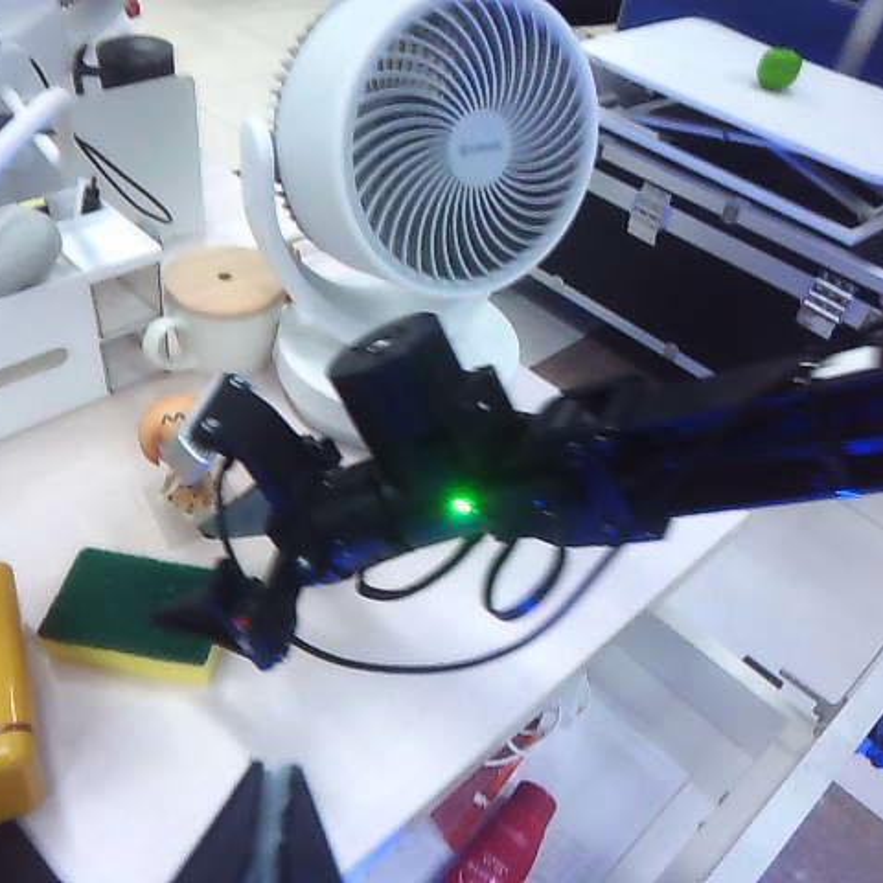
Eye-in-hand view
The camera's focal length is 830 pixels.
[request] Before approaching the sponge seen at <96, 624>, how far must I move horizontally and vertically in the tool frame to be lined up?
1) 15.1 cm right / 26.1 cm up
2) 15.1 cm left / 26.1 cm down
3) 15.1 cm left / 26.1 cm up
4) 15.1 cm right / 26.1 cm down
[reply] 2
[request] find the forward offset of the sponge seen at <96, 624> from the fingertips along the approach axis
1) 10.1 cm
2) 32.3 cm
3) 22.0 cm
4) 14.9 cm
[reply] 2
